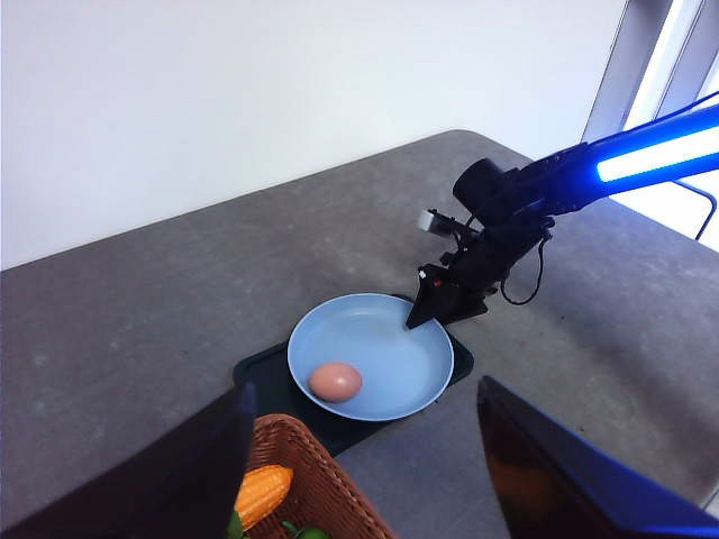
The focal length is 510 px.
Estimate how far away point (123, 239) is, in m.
0.804
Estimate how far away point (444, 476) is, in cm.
53.5
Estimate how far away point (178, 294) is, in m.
0.719
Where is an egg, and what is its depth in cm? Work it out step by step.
Location: (335, 381)
Opposite edges: (309, 381), (361, 381)
Span in pixels = 361 - 309 = 52 px
Real span ≈ 5.9 cm
Distance from the camera = focal length × real span / span in pixels = 510 × 5.9 / 52 = 57.9 cm
